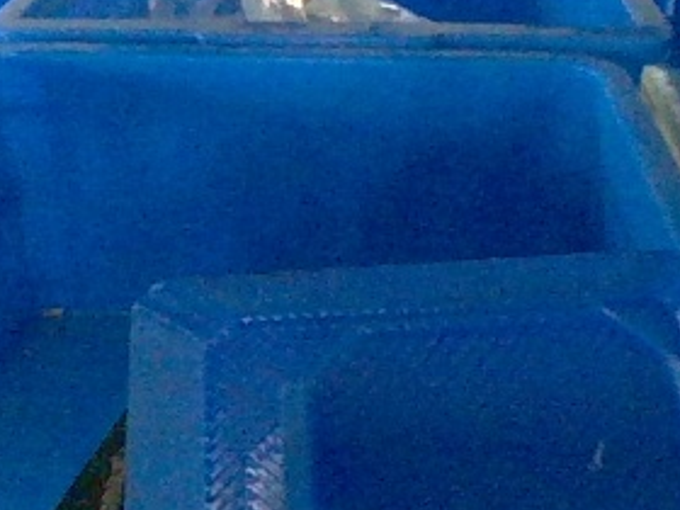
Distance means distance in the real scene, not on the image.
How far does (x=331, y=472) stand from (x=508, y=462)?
0.040ft

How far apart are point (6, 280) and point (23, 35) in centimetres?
12.7

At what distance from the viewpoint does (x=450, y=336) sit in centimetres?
6.9

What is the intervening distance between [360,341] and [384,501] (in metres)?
0.011

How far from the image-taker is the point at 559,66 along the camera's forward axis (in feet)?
1.526

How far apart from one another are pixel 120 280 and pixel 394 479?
1.604ft

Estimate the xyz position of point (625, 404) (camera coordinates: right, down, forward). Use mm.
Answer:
(20, 10, 69)

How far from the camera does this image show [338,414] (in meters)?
0.067

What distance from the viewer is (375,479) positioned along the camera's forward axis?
66mm

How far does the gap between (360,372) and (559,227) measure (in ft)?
1.425

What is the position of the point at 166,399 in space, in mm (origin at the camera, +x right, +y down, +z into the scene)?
(-12, 10, 67)

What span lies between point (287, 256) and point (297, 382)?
459mm

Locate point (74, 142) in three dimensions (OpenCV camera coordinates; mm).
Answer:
(-136, -58, 499)

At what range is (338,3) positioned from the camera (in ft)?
2.614

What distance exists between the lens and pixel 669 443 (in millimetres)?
69

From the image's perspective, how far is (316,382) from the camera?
68 millimetres

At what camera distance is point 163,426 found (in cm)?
6.6

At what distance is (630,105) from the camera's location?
42.4 centimetres
